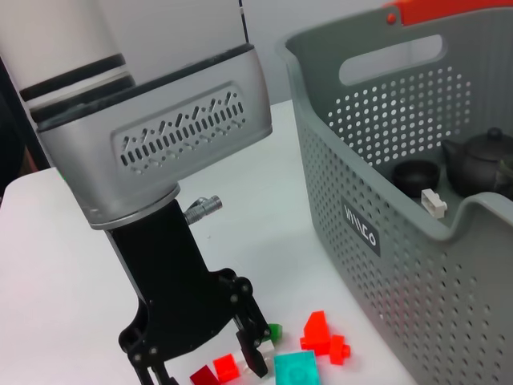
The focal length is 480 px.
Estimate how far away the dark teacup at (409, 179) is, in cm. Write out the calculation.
Real size ≈ 4.6 cm
Edges: (392, 179), (438, 179)
Size in the image = 438 − 392 = 46 px
Depth = focal length × real size / size in the image = 480 × 4.6 / 46 = 48.0 cm
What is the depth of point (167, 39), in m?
0.820
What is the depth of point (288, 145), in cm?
67.1
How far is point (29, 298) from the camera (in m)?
0.499
